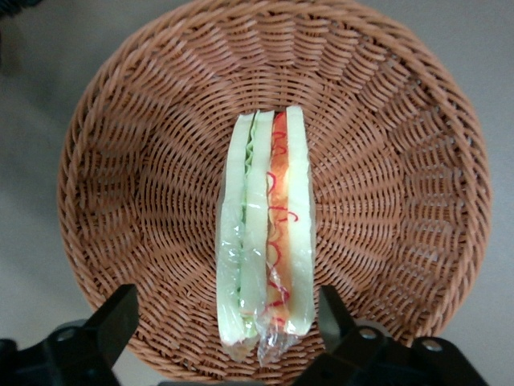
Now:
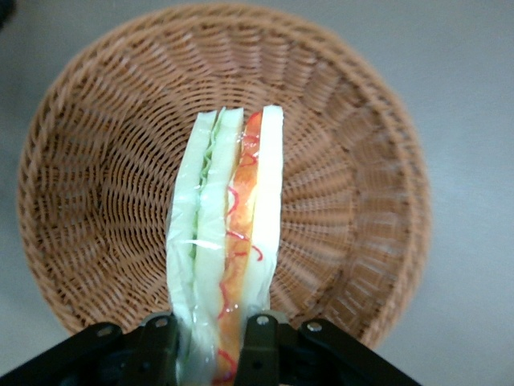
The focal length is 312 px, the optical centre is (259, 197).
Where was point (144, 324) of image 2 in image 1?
on the gripper
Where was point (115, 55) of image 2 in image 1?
[173, 37]
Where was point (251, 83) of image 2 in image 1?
[307, 75]
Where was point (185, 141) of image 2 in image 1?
[231, 134]
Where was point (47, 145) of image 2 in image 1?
[93, 129]
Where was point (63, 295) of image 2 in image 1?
[99, 284]
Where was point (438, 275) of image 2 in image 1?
[475, 284]
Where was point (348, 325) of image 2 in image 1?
[387, 330]
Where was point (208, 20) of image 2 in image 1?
[277, 7]
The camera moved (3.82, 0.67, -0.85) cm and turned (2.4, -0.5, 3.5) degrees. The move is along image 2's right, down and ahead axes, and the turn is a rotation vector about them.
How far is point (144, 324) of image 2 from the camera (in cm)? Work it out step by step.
Match in image 1: it moves with the camera, so can't triangulate
Depth by eye ≈ 11.6 cm
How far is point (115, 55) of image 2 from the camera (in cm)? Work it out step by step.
Match in image 1: (173, 37)
Lens distortion: small
Corrected for the turn = (173, 37) rotated by (-2.4, 0.5, -3.5) degrees = (169, 59)
Disparity in x = 169 - 115 = 54 px
Pixels from centre = 169 - 259 = -90 px
Depth = (focal length × move right - pixels from centre × move ahead) / disparity = (312 × 3.82 - (-90) × (-0.85)) / 54 = (1191.84 - 76.5) / 54 = 1115.34 / 54 = 20.7 cm
